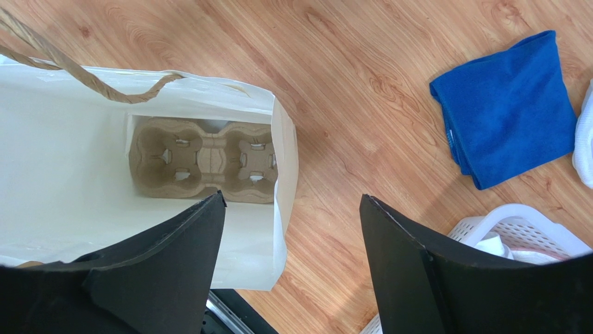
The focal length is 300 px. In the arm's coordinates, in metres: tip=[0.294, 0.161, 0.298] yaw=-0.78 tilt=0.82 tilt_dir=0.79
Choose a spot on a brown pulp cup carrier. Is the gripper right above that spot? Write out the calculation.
Brown pulp cup carrier: at (202, 156)
Going straight down, the gripper lands at: (294, 165)
Offset right in the picture ~ -0.131 m
Offset up in the picture ~ 0.014 m
Picture right, in the arm's axes = (cos(yaw), sin(yaw)) = (cos(-0.78), sin(-0.78)) = (0.711, -0.703)
Picture up, in the arm's axes = (-sin(yaw), cos(yaw)) = (0.703, 0.711)
Move = offset right * picture right + offset up * picture up = -0.131 * (0.711, -0.703) + 0.014 * (0.703, 0.711) = (-0.083, 0.102) m
Target = tip + move = (0.294, 0.161) + (-0.083, 0.102) = (0.211, 0.263) m
Distance to move = sqrt((-0.083)**2 + 0.102**2) = 0.132 m
Lined up (within 0.02 m)? 0.132 >= 0.02, so no
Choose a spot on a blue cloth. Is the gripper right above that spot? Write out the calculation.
Blue cloth: at (505, 107)
Going straight down, the gripper lands at: (294, 165)
Offset right in the picture ~ 0.273 m
Offset up in the picture ~ 0.076 m
Picture right, in the arm's axes = (cos(yaw), sin(yaw)) = (cos(-0.78), sin(-0.78)) = (0.711, -0.703)
Picture up, in the arm's axes = (-sin(yaw), cos(yaw)) = (0.703, 0.711)
Move = offset right * picture right + offset up * picture up = 0.273 * (0.711, -0.703) + 0.076 * (0.703, 0.711) = (0.248, -0.138) m
Target = tip + move = (0.294, 0.161) + (0.248, -0.138) = (0.542, 0.023) m
Distance to move = sqrt(0.248**2 + (-0.138)**2) = 0.284 m
Lined up (within 0.02 m)? 0.284 >= 0.02, so no
